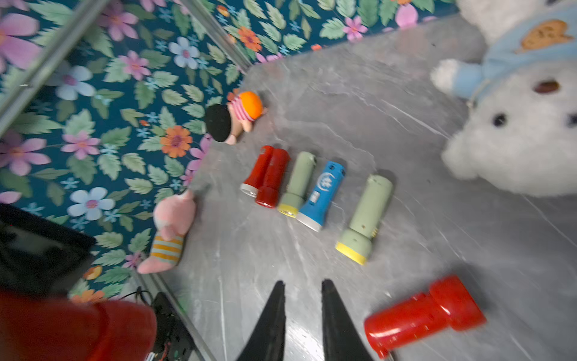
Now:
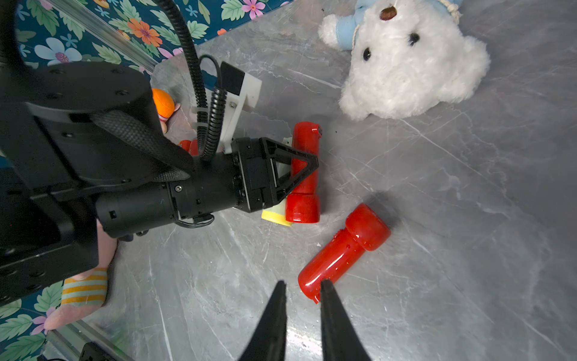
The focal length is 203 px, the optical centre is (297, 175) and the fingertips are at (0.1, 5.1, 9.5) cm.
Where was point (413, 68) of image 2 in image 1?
[564, 152]
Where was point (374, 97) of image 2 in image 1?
[497, 168]
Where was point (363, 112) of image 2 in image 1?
[472, 173]
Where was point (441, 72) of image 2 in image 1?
out of view
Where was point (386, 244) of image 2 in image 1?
[476, 329]
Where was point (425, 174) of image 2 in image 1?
[543, 266]
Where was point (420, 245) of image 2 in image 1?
[521, 347]
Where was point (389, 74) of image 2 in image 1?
[528, 151]
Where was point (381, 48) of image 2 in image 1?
[524, 121]
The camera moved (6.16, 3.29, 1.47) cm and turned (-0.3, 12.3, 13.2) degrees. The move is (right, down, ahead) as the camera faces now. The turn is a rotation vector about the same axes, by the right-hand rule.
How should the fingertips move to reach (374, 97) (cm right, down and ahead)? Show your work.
In image 1: (497, 168)
Lens distortion: small
With the camera's turn undone = (497, 168) rotated by (0.3, -12.3, -13.2) degrees = (420, 134)
Parallax in x = 420 - 374 = 46 px
Pixels from centre = 420 - 297 = 123 px
Depth = (focal length × move right - pixels from centre × move ahead) / parallax = (203 × 6.16 - 123 × 1.47) / 46 = (1250.48 - 180.81) / 46 = 1069.67 / 46 = 23.3 cm
Right of the camera ≈ 8.8 cm
Down from the camera ≈ -8.4 cm
Offset = (right, down, depth) - fingertips = (8.8, -8.4, 23.3) - (0.1, 5.1, 9.5) = (8.7, -13.5, 13.8) cm
If I closed now, would that point be between the fingertips? no
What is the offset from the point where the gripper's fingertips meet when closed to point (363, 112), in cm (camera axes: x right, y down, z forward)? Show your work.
In image 1: (472, 173)
Lens distortion: small
With the camera's turn undone = (472, 173) rotated by (0.3, -12.3, -13.2) degrees = (403, 142)
Parallax in x = 403 - 363 = 40 px
Pixels from centre = 403 - 297 = 106 px
Depth = (focal length × move right - pixels from centre × move ahead) / parallax = (203 × 6.16 - 106 × 1.47) / 40 = (1250.48 - 155.82) / 40 = 1094.66 / 40 = 27.4 cm
Right of the camera ≈ 8.9 cm
Down from the camera ≈ -8.0 cm
Offset = (right, down, depth) - fingertips = (8.9, -8.0, 27.4) - (0.1, 5.1, 9.5) = (8.8, -13.1, 17.9) cm
If I closed now, would that point be between the fingertips? no
